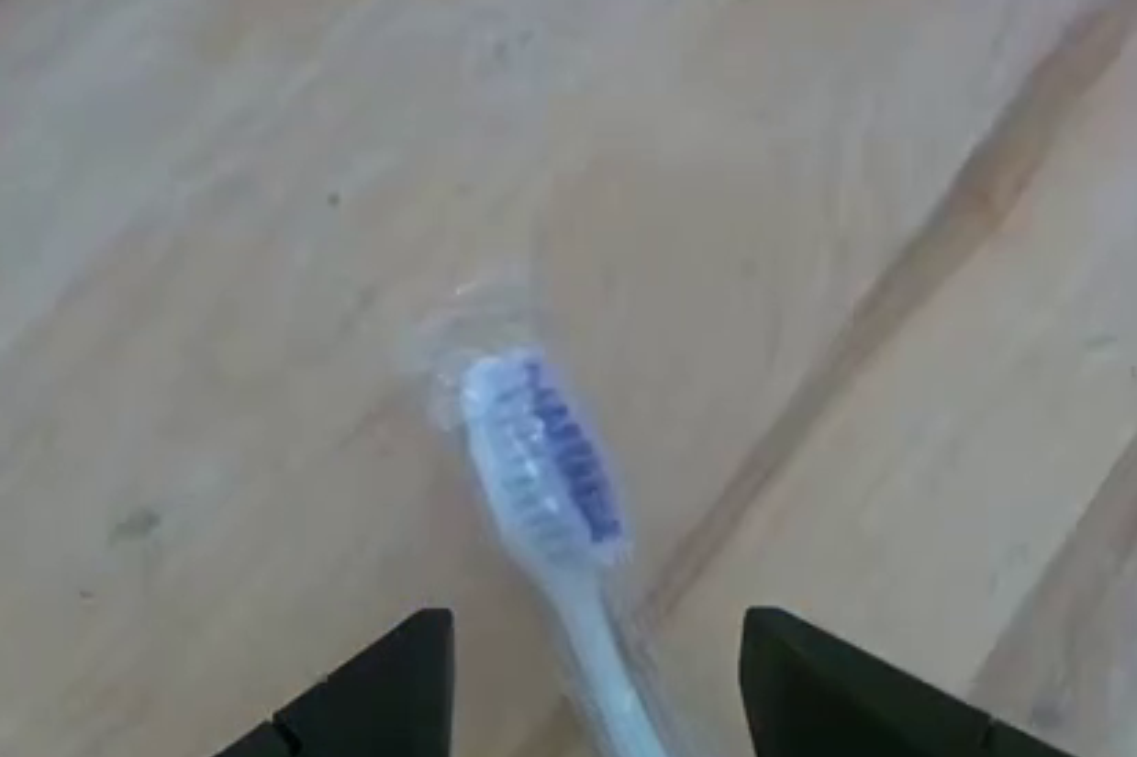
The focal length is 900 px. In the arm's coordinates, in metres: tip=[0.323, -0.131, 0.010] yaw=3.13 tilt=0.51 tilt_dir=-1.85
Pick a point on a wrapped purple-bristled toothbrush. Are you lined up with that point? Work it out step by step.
Wrapped purple-bristled toothbrush: at (571, 573)
Going straight down, the gripper lands at: (565, 634)
Gap right in the picture ≈ 0.001 m
Gap up in the picture ≈ 0.008 m
Picture right, in the arm's axes = (cos(yaw), sin(yaw)) = (cos(3.13), sin(3.13)) = (-1.000, 0.012)
Picture up, in the arm's axes = (-sin(yaw), cos(yaw)) = (-0.012, -1.000)
Move = gap right × picture right + gap up × picture up = 0.001 × (-1.000, 0.012) + 0.008 × (-0.012, -1.000) = (-0.001, -0.008) m
Goal = tip + move = (0.323, -0.131) + (-0.001, -0.008) = (0.322, -0.139) m
Length of the move = √((-0.001)² + (-0.008)²) = 0.008 m
Lined up (within 0.02 m)? 0.008 < 0.02, so yes
